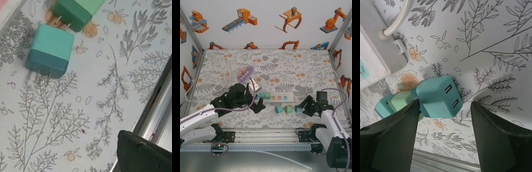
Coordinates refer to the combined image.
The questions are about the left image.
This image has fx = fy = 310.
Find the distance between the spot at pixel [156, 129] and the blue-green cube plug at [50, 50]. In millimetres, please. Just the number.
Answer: 152
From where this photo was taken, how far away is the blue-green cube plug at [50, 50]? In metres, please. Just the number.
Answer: 0.313
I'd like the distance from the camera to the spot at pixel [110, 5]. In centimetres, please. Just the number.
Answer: 38.5
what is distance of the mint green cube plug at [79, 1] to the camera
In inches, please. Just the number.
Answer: 13.3
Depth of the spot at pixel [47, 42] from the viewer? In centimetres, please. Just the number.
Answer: 31.4
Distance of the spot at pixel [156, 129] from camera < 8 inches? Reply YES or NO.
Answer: NO.
